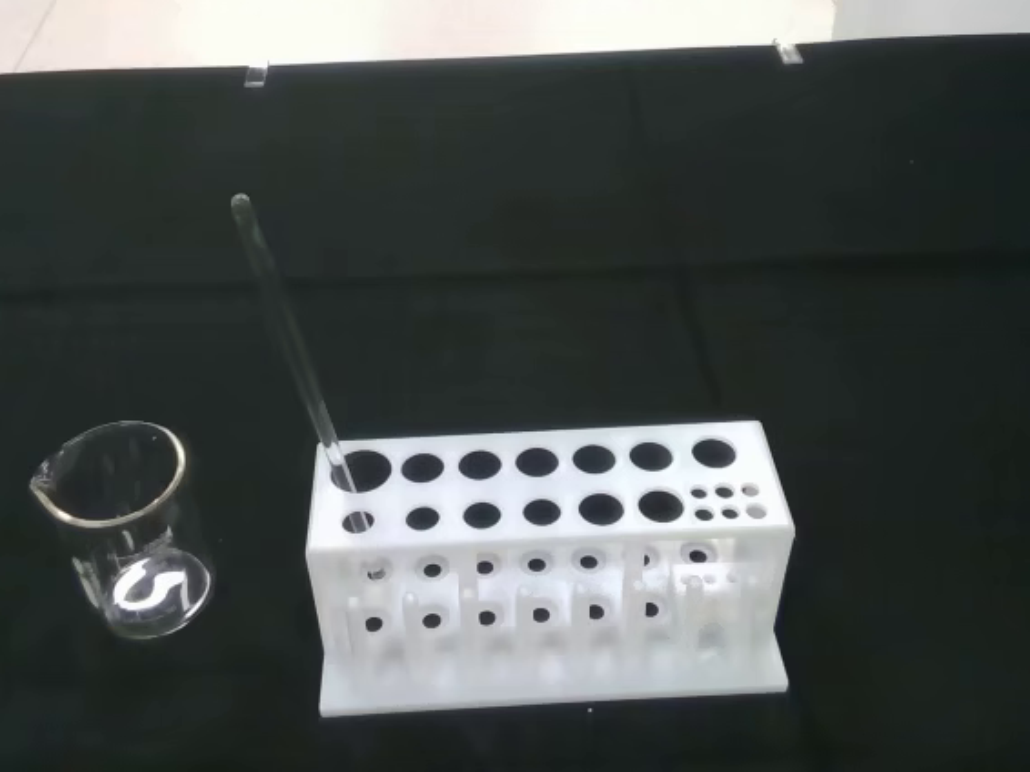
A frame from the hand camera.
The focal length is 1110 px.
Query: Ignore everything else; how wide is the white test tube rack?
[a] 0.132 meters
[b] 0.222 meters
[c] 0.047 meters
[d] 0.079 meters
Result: [a]
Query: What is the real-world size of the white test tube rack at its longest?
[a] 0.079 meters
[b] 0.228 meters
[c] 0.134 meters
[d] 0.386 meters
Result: [b]
